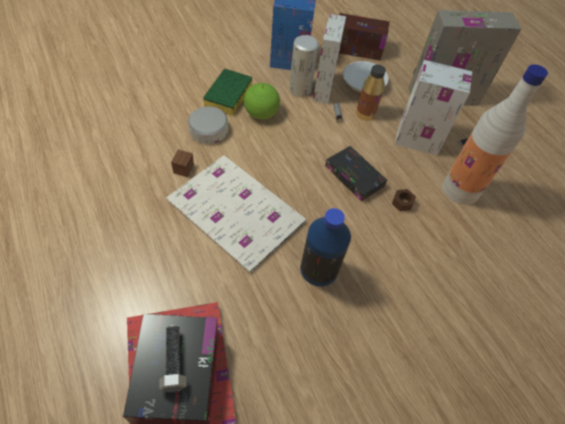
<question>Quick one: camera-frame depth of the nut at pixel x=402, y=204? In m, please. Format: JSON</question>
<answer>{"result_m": 0.904}</answer>
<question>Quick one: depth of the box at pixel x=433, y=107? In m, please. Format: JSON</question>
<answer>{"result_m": 0.915}</answer>
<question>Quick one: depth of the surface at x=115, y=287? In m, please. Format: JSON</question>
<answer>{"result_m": 0.785}</answer>
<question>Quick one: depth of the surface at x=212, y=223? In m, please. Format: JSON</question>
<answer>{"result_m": 0.861}</answer>
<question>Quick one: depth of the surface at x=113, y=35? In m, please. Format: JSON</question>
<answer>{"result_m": 1.170}</answer>
